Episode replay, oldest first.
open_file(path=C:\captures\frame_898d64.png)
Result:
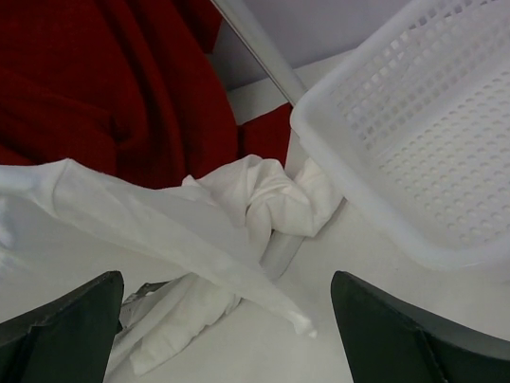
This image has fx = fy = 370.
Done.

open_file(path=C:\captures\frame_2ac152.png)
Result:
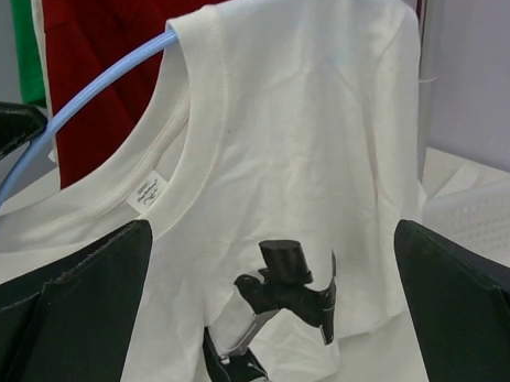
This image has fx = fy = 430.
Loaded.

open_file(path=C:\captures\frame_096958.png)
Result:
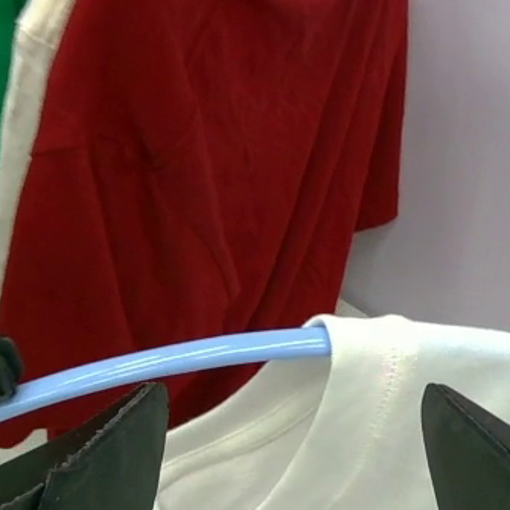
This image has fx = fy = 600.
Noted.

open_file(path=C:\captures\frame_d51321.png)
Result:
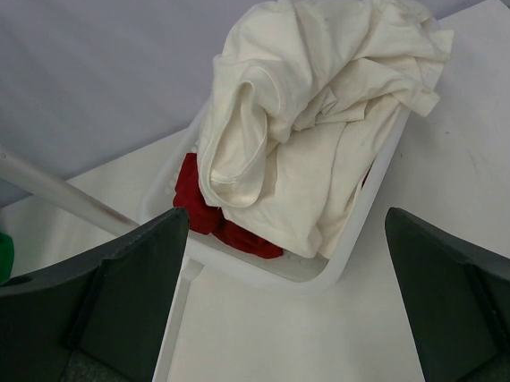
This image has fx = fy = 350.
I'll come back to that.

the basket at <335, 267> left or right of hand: right
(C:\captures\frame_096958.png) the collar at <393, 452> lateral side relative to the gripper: right
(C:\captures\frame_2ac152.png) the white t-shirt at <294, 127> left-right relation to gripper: right
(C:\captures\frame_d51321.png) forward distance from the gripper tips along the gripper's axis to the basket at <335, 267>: 0.038 metres
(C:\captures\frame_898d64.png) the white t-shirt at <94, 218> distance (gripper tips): 0.099 metres
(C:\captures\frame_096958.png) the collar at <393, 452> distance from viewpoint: 0.193 metres
